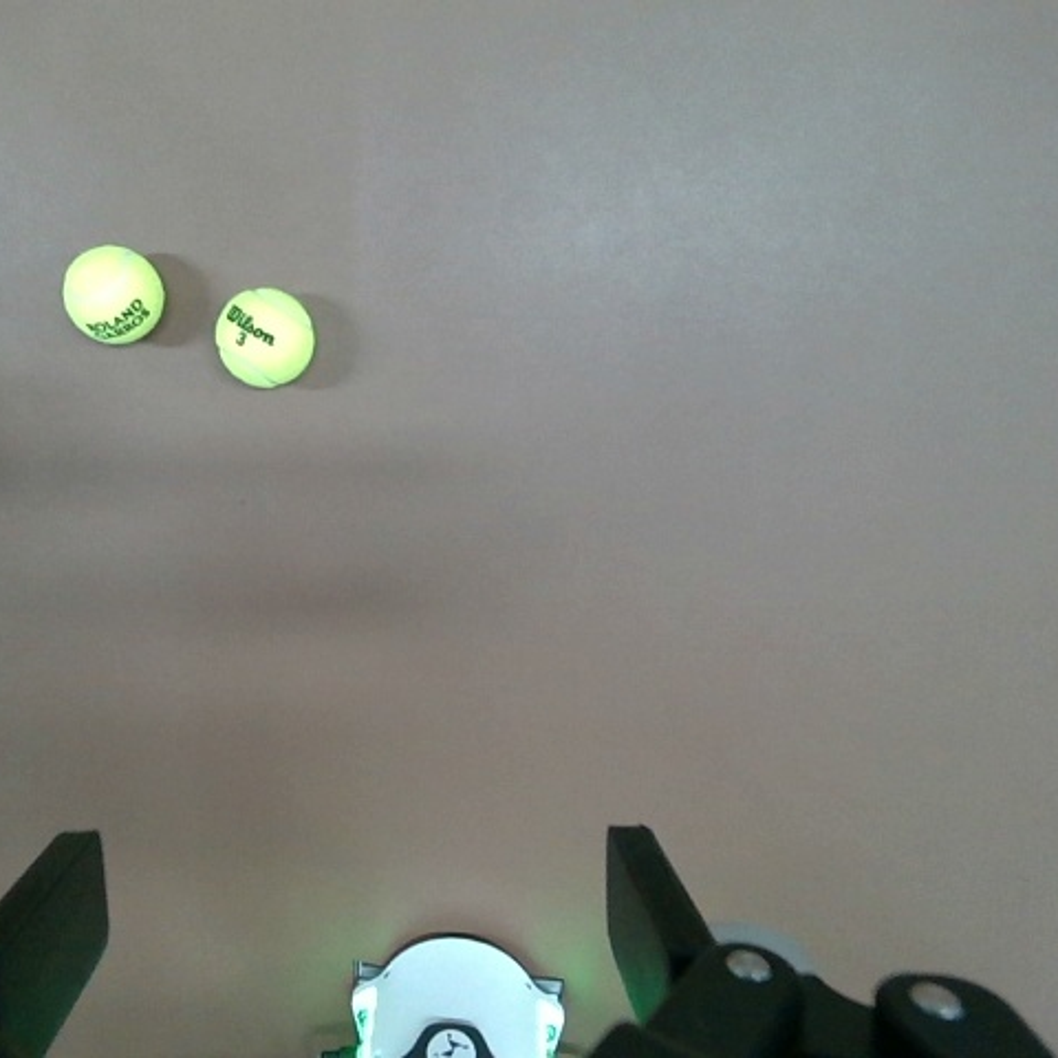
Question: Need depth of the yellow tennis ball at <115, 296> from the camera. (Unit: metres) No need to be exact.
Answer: It's 0.58 metres away.

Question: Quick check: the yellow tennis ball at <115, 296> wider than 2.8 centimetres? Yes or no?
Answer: Yes.

